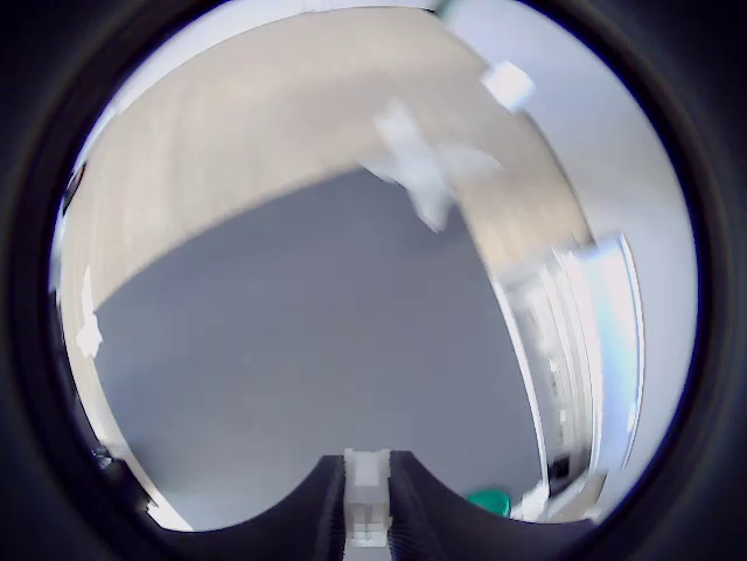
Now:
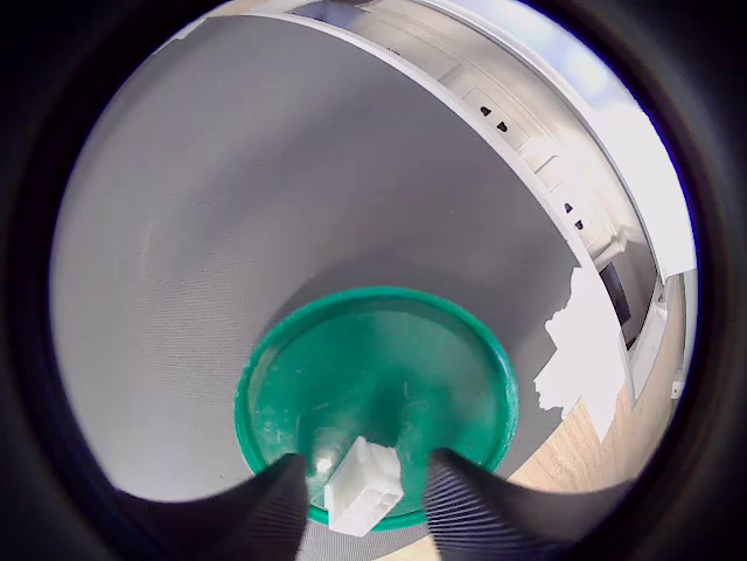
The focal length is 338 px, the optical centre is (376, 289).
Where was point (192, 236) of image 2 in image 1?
[449, 481]
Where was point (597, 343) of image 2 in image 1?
[535, 505]
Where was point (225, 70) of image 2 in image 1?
[481, 403]
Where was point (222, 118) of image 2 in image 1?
[474, 440]
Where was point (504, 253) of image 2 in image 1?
[523, 487]
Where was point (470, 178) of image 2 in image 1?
[527, 470]
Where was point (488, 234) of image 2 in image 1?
[522, 483]
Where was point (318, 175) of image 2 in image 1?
[494, 470]
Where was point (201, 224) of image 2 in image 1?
[454, 479]
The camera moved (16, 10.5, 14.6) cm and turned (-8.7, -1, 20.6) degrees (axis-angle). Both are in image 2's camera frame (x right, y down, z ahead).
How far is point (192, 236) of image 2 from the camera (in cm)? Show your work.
Same point in image 1: (449, 481)
Lens distortion: too large to triangulate
Depth ≈ 8.1 cm
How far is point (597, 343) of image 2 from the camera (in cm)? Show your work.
Same point in image 1: (535, 505)
Lens distortion: too large to triangulate
Depth ≈ 9.3 cm
